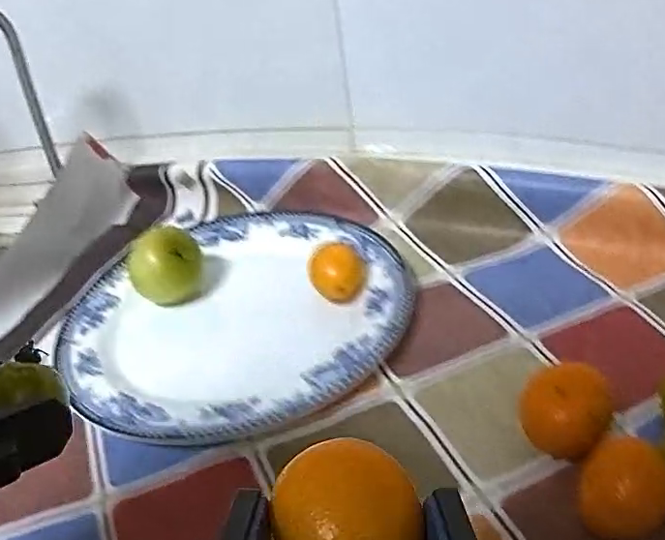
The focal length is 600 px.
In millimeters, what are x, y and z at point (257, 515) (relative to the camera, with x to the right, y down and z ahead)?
(-14, 45, 103)

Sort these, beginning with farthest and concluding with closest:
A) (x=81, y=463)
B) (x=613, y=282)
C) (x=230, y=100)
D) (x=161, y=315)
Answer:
(x=230, y=100) → (x=161, y=315) → (x=613, y=282) → (x=81, y=463)

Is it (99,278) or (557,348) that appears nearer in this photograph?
(557,348)

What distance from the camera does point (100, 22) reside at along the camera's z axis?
1.517 ft

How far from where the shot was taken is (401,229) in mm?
415

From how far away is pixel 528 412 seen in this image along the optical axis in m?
0.238

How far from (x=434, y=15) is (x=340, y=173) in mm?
132

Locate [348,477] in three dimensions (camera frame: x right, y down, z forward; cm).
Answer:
(0.3, 3.9, 10.7)

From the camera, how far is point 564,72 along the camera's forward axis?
1.170ft

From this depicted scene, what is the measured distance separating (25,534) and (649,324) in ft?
1.132

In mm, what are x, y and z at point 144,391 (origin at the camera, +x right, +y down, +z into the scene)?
(-101, 64, 305)

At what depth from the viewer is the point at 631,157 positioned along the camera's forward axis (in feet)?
1.195

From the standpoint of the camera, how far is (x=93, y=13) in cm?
45.8

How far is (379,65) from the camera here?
40.4 centimetres

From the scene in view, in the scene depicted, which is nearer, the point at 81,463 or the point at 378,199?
the point at 81,463

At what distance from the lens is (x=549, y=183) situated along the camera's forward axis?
1.217 feet

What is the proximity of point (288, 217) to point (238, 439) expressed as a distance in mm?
198

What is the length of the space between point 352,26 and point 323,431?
0.906ft

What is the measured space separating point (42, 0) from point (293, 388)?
439 millimetres

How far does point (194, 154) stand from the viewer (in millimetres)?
493

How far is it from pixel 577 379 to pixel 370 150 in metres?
0.262

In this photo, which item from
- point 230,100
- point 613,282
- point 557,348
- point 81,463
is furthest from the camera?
point 230,100

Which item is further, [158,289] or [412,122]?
[412,122]
